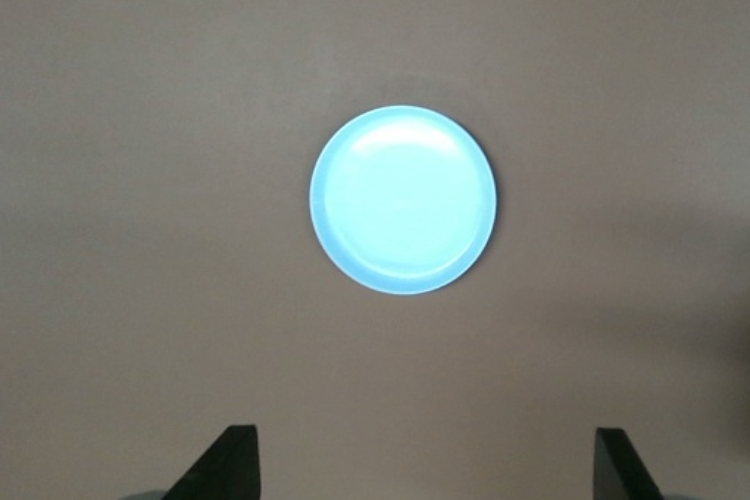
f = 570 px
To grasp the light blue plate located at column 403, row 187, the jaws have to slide left.
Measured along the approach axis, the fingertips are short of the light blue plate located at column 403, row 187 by 16.2 in.
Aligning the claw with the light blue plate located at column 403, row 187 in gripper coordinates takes 1.9 in left and 3.3 in up.
